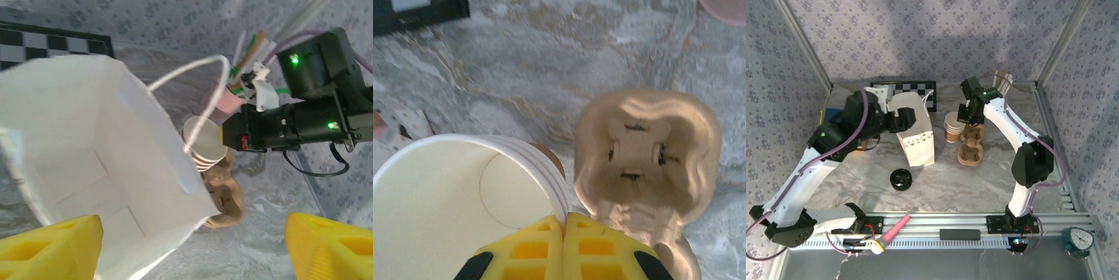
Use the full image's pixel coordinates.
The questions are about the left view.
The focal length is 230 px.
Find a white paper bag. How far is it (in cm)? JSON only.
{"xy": [87, 152], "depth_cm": 45.6}
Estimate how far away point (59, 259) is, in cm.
6.5
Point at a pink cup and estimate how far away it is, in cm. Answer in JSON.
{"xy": [224, 103], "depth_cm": 58.7}
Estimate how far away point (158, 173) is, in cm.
29.9
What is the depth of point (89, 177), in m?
0.44
